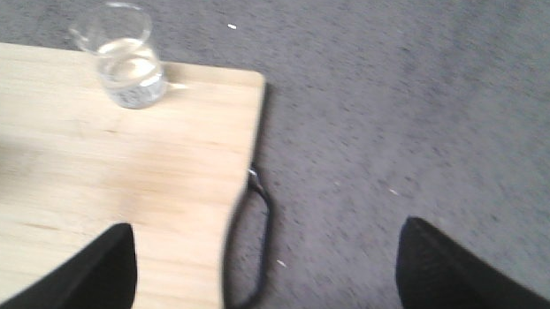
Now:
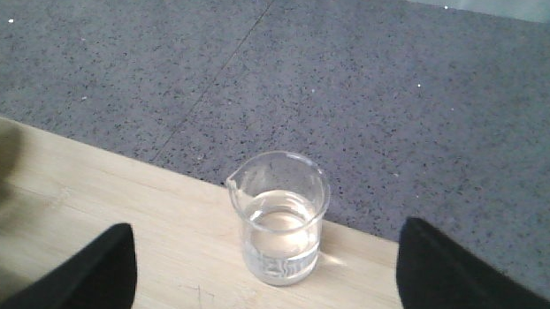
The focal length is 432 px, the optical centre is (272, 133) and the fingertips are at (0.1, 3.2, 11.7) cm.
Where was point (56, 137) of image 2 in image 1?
out of view
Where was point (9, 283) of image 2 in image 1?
out of view
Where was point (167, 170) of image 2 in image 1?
[37, 47]
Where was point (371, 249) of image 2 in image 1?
[207, 75]
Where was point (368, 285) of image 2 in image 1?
[204, 97]
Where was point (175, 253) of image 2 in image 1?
[53, 102]
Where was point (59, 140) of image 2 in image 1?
out of view
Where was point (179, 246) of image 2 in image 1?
[55, 97]
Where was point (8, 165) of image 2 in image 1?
out of view
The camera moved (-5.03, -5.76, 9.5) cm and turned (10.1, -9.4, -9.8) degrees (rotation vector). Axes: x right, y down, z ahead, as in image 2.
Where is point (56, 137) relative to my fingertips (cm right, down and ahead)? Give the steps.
Same point in image 1: out of view, so can't triangulate
Depth by eye ~ 32.3 cm
Right of the camera ~ -16.0 cm
Down from the camera ~ 0.3 cm
Offset = (right, down, depth) - fingertips = (-16.0, 0.3, 32.3) - (0.1, 3.2, 11.7) = (-16.1, -2.9, 20.6) cm
Between the fingers? no
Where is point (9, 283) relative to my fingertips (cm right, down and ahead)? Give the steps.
Same point in image 1: out of view, so can't triangulate
Depth by eye ~ 24.3 cm
Right of the camera = (x - centre x) * depth / focal length = (9 - 272) * 24.3 / 432 = -14.8 cm
Down from the camera = (y - centre y) * depth / focal length = (283 - 133) * 24.3 / 432 = 8.4 cm
Offset = (right, down, depth) - fingertips = (-14.8, 8.4, 24.3) - (0.1, 3.2, 11.7) = (-14.9, 5.2, 12.6) cm
Between the fingers? no
